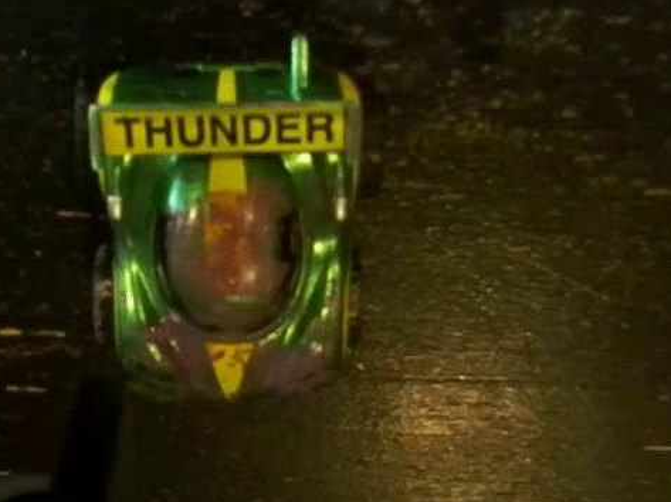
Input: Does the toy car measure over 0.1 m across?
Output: No
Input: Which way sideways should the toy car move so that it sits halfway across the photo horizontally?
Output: Right
